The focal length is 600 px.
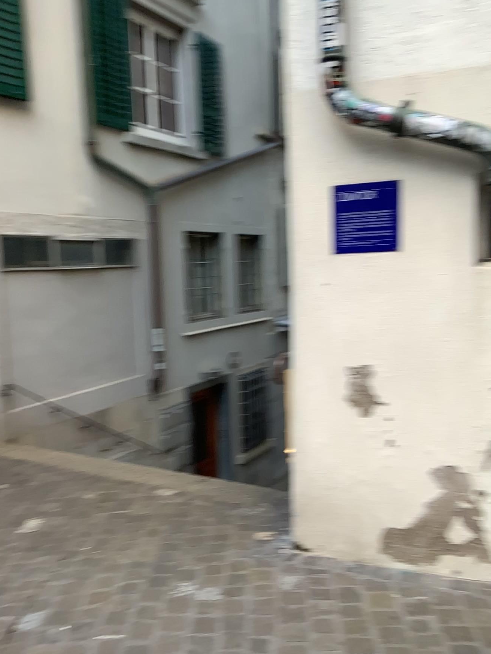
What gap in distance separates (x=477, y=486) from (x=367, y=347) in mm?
697

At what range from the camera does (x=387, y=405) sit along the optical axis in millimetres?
2480

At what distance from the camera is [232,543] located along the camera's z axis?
2764mm

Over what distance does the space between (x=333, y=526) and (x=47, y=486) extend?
188cm

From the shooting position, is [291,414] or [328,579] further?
[291,414]

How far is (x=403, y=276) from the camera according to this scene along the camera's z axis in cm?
241

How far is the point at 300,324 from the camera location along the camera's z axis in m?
2.61

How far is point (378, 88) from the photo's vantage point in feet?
7.81

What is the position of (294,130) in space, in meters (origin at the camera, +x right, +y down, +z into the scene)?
(0.21, -0.82, 2.51)

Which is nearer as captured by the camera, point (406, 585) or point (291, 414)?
point (406, 585)

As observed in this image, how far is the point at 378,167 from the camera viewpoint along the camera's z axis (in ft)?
7.88

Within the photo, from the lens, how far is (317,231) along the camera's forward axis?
2526 millimetres

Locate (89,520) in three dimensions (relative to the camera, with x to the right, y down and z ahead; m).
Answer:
(-0.79, 0.99, 3.07)

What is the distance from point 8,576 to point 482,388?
206 cm

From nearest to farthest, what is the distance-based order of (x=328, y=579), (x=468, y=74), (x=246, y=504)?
(x=468, y=74), (x=328, y=579), (x=246, y=504)

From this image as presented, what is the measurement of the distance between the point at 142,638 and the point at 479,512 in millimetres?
1360

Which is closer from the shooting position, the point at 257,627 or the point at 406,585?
the point at 257,627

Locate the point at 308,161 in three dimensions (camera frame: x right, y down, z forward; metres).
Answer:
(0.26, -0.69, 2.51)

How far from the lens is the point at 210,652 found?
2.01 m

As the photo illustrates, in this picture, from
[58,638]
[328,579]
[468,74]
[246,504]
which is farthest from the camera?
[246,504]

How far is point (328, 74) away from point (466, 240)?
876 mm

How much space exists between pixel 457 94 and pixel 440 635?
77.3 inches

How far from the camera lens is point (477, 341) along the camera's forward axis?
2328 mm
